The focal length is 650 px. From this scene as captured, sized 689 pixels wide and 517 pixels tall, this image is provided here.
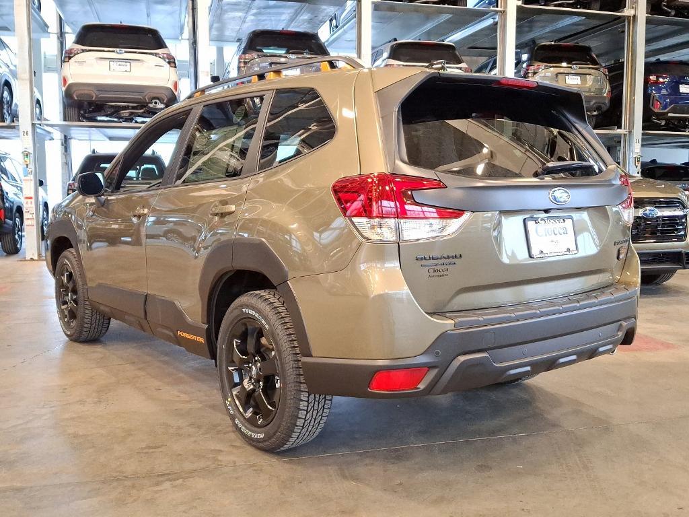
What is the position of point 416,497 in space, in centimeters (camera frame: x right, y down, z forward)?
(26, 86, 235)

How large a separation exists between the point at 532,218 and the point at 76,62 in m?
8.19

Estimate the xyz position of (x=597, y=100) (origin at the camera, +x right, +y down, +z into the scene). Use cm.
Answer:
(385, -241, 992)

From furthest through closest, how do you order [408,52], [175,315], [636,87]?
[636,87]
[408,52]
[175,315]

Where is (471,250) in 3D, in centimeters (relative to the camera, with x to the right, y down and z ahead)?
(44, -3, 227)

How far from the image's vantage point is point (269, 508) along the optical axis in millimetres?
2262

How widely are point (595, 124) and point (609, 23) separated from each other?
1.97m

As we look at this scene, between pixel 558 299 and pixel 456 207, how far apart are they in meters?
0.63

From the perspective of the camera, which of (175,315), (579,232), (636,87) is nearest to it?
(579,232)

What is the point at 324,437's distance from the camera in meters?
2.92

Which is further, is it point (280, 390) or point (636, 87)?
point (636, 87)

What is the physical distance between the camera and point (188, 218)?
3.06 m

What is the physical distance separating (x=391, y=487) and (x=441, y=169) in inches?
46.6

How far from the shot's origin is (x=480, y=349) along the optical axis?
226cm

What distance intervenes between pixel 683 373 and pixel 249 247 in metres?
2.86

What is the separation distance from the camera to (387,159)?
7.36 ft

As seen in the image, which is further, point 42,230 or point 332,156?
point 42,230

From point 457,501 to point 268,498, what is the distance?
2.21 feet

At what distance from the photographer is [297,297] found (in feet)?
7.85

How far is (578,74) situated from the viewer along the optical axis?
973cm

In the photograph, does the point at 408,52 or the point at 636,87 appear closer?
the point at 408,52

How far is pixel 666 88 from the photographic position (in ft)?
36.4

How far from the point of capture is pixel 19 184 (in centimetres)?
1152
